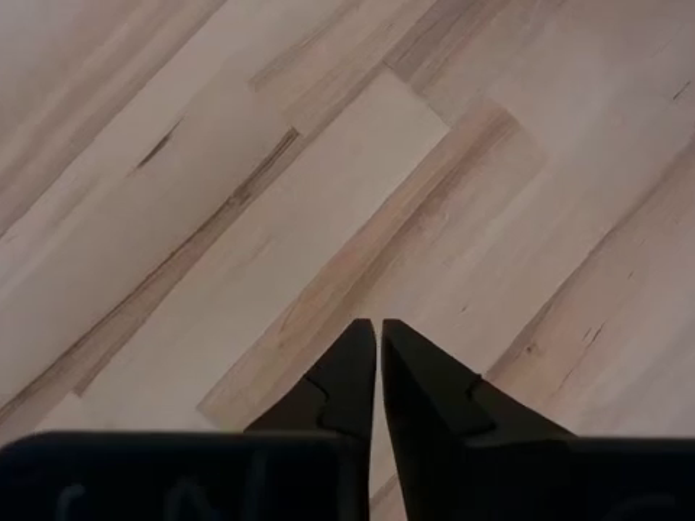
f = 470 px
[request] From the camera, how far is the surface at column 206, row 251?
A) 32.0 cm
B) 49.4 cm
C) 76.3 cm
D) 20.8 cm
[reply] D
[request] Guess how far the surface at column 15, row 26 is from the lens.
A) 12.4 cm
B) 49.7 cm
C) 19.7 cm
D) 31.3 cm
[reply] C
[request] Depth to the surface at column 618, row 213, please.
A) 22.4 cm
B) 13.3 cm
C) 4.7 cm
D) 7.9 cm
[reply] A
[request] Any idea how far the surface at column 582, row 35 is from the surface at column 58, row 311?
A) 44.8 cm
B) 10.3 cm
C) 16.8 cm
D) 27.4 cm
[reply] D
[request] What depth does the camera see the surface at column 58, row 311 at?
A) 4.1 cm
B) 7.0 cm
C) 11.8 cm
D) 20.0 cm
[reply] D
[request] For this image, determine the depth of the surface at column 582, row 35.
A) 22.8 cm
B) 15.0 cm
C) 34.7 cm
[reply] A
